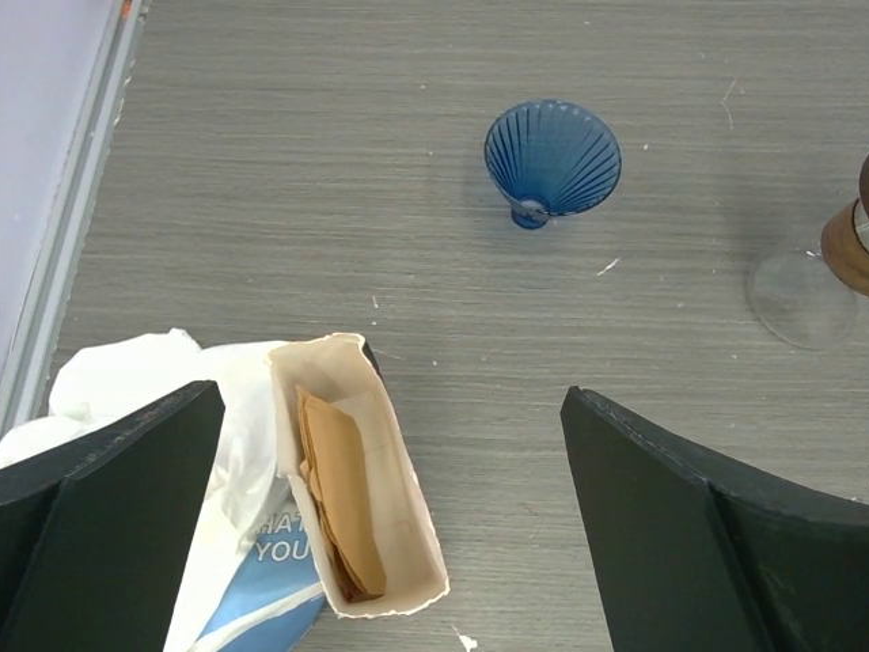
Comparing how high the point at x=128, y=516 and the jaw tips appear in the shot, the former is lower.
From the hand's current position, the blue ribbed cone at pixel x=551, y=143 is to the right.
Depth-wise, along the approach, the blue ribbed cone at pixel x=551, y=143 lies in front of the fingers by 12.0 inches.
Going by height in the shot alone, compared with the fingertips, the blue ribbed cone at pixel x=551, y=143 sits higher.
